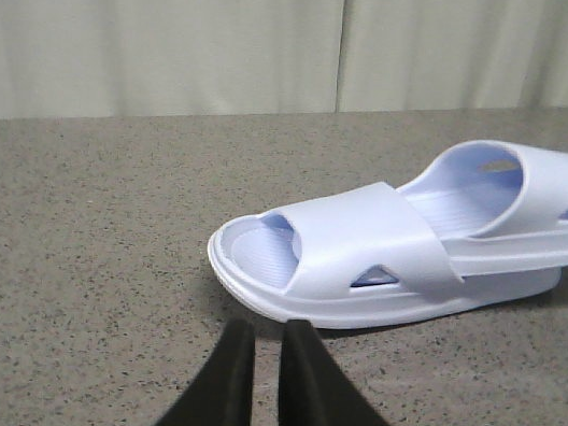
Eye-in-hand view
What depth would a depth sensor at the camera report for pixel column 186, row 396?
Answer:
~8.1 cm.
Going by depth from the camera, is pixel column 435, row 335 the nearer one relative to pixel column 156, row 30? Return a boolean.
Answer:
True
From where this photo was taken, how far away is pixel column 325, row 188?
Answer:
~46.4 cm.
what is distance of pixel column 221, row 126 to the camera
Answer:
~57.6 cm.
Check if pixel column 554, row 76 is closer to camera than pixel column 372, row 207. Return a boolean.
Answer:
False
